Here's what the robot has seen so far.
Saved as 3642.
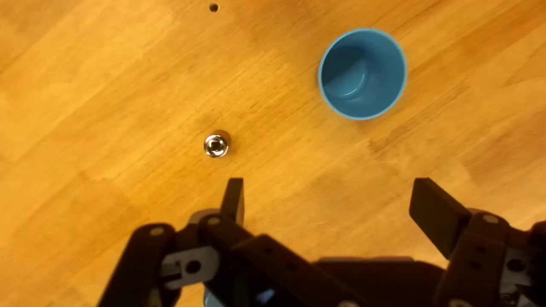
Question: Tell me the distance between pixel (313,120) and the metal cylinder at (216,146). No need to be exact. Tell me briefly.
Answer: Straight-line distance, pixel (313,120) to the metal cylinder at (216,146): 12 cm.

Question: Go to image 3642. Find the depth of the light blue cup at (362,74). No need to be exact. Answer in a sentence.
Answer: The estimated depth of the light blue cup at (362,74) from the camera is 35 cm.

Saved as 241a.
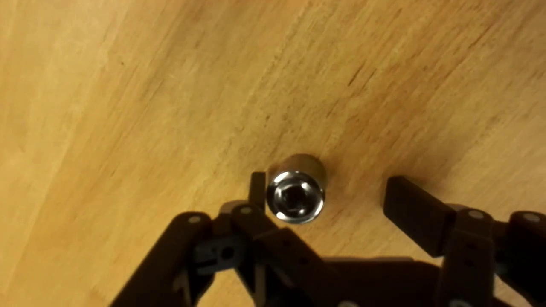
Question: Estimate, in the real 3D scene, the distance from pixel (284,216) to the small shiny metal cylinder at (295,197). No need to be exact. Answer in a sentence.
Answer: Measured in 3D, the distance from pixel (284,216) to the small shiny metal cylinder at (295,197) is 1 cm.

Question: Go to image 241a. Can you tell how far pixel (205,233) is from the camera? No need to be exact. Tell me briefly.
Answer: Pixel (205,233) lies at roughly 11 cm from the camera.

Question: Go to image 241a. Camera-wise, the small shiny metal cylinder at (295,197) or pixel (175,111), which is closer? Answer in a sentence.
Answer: Looking at the small shiny metal cylinder at (295,197) and pixel (175,111), the camera sits closer to the small shiny metal cylinder at (295,197).

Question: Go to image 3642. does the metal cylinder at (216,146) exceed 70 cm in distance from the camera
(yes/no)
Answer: No.

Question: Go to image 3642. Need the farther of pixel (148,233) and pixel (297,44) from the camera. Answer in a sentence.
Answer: Comparing pixel (297,44) and pixel (148,233), the more distant object is pixel (297,44).

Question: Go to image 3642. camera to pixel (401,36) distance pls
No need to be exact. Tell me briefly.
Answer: The depth of pixel (401,36) is 34 cm.

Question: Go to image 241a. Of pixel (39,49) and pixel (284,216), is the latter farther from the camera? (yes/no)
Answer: No.

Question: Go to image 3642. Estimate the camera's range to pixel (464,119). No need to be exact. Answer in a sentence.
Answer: The estimated depth of pixel (464,119) from the camera is 36 cm.

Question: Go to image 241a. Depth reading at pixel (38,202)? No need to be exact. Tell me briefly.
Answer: The camera sees pixel (38,202) at a depth of 21 cm.

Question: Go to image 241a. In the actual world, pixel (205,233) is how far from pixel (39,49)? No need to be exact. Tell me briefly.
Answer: The distance separating pixel (205,233) and pixel (39,49) is roughly 16 cm.

